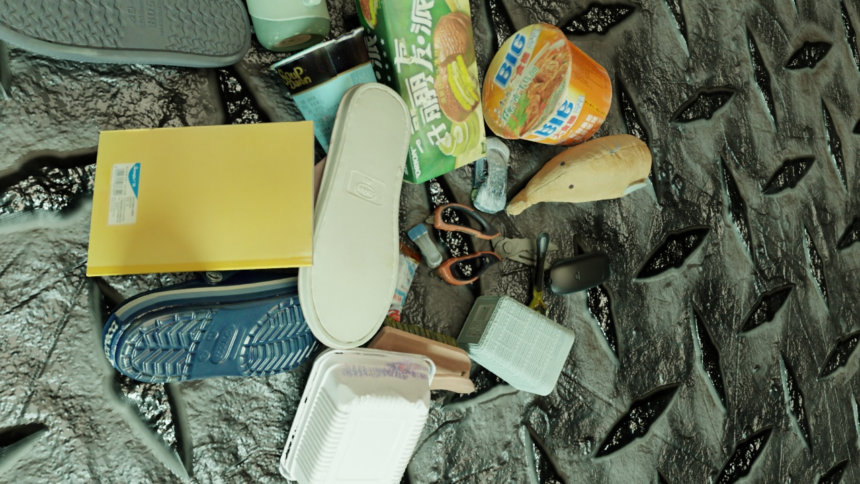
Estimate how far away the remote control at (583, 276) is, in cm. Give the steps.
Opposite edges: (549, 281), (610, 265)
Real size across the line of sight ≈ 9.2 cm
Size in pixels = √((610 - 549)² + (281 - 265)²) = 63 px
Focal length ≈ 620 px
Distance = focal length × real size / size in pixels = 620 × 9.2 / 63 = 90.5 cm
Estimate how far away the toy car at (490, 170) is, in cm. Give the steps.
Opposite edges: (493, 136), (488, 213)
Real size across the line of sight ≈ 10.3 cm
Size in pixels = √((493 - 488)² + (213 - 136)²) = 77 px
Distance = focal length × real size / size in pixels = 620 × 10.3 / 77 = 82.9 cm
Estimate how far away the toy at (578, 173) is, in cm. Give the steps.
Opposite edges: (512, 198), (649, 175)
Real size across the line of sight ≈ 18.6 cm
Size in pixels = √((649 - 512)² + (198 - 175)²) = 139 px
Distance = focal length × real size / size in pixels = 620 × 18.6 / 139 = 83.0 cm
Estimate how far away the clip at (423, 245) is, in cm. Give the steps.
Opposite edges: (414, 226), (439, 264)
Real size across the line of sight ≈ 5.7 cm
Size in pixels = √((439 - 414)² + (264 - 226)²) = 45 px
Distance = focal length × real size / size in pixels = 620 × 5.7 / 45 = 78.5 cm
